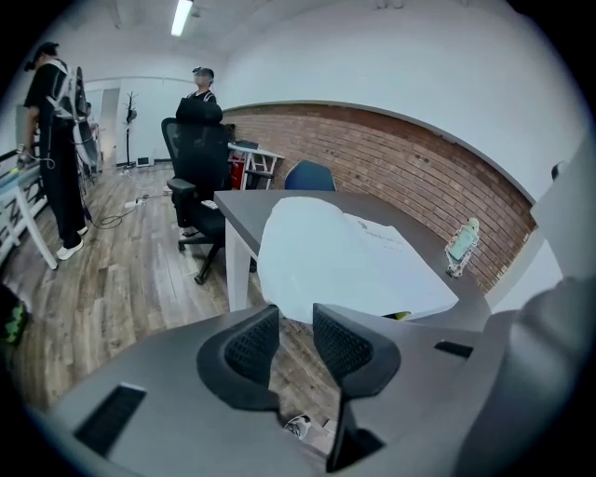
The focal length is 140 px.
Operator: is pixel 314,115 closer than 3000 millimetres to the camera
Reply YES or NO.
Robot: YES
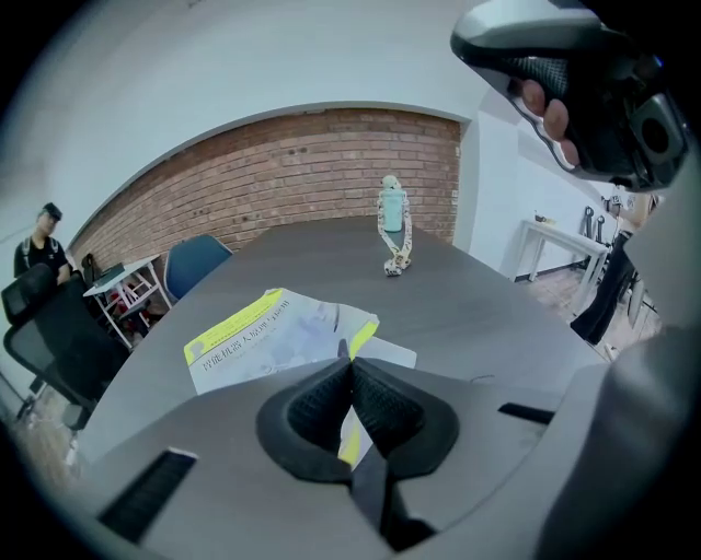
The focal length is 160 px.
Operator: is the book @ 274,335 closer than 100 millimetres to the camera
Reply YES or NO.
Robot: NO
